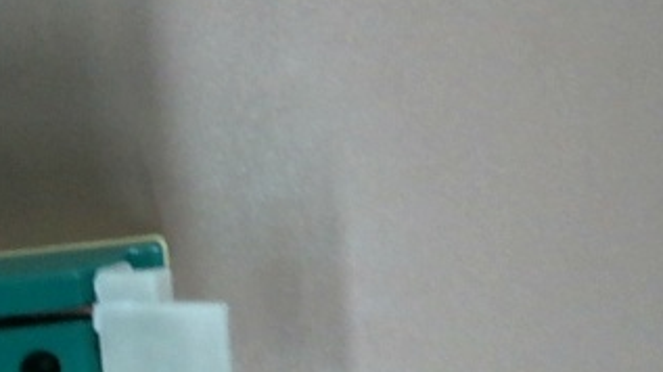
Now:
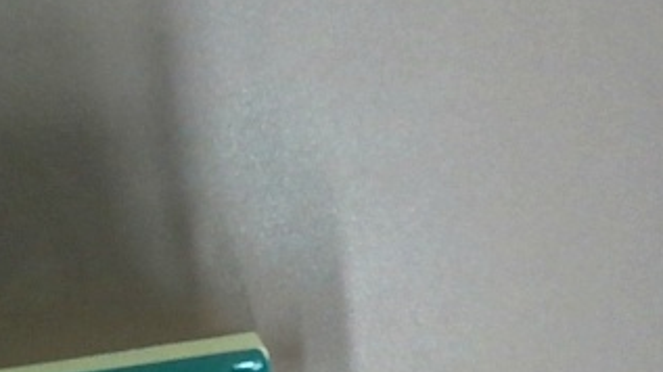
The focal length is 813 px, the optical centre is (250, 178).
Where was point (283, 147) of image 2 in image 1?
[189, 66]
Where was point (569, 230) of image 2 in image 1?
[451, 149]
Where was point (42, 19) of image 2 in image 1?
out of view
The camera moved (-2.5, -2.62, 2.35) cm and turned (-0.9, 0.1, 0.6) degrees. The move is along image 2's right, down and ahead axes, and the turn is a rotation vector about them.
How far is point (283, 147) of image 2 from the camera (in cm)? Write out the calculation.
Match in image 1: (189, 66)
Lens distortion: small
Corrected for the turn = (189, 66) rotated by (0.9, -0.1, -0.6) degrees = (186, 54)
Shift in x = 186 - 283 = -97 px
Pixels from centre = 186 - 250 = -64 px
Depth = (focal length * move right - pixels from centre * move ahead) / shift = (813 * (-2.5) - (-64) * 2.35) / (-97) = (-2032.5 - (-150.4)) / (-97) = -1882.1 / (-97) = 19.4 cm
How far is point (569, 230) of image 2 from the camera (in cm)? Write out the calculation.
Match in image 1: (451, 149)
Lens distortion: small
Corrected for the turn = (451, 149) rotated by (0.9, -0.1, -0.6) degrees = (449, 134)
Shift in x = 449 - 569 = -120 px
Pixels from centre = 449 - 250 = 199 px
Depth = (focal length * move right - pixels from centre * move ahead) / shift = (813 * (-2.5) - 199 * 2.35) / (-120) = (-2032.5 - 467.65) / (-120) = -2500.15 / (-120) = 20.8 cm
